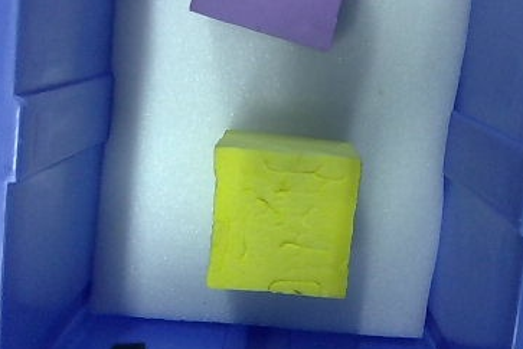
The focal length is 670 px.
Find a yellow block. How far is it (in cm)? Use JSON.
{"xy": [285, 195], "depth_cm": 27.5}
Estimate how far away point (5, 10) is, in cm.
22.2
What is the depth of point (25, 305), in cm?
25.5
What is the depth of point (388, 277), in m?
0.339
